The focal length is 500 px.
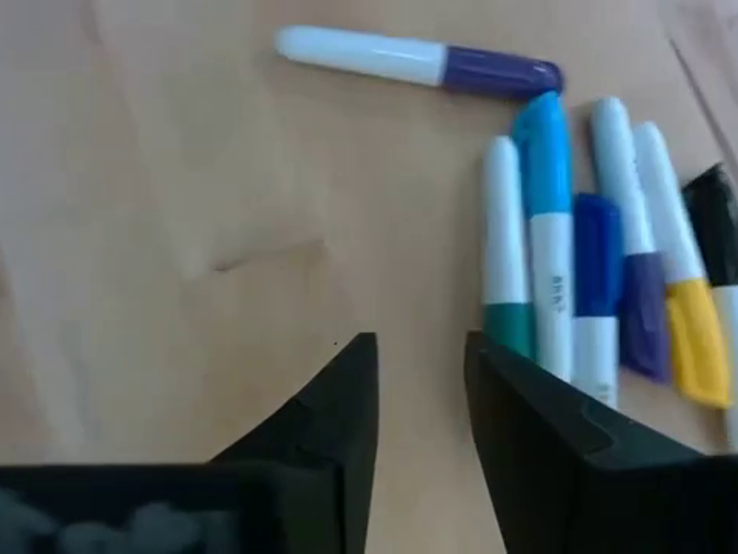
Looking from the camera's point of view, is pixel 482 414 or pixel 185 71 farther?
pixel 185 71

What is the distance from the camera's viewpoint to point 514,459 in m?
0.079

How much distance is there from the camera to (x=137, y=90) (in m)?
0.155

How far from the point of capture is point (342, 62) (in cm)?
15.3

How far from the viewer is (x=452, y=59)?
0.489ft

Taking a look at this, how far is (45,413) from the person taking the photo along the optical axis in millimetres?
142

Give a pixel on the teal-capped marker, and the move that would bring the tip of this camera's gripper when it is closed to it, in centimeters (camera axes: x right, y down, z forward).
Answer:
(511, 263), offset (2.7, -2.2, 3.3)

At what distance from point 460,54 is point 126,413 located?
5.60 inches

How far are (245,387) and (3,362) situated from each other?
2.68 inches

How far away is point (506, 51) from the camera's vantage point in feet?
0.527

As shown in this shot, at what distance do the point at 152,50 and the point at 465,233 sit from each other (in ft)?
0.367

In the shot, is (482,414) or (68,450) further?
(68,450)

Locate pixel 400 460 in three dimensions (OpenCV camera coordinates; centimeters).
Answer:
(0.9, 5.3, 14.4)

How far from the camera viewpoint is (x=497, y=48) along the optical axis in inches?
6.33

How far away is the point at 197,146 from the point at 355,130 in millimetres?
48

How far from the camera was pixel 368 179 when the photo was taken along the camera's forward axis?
0.154 metres

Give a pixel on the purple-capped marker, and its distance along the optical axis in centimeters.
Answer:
(417, 62), 15.0 centimeters

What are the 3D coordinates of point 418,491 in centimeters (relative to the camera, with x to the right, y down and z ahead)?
(1.4, 6.2, 14.4)
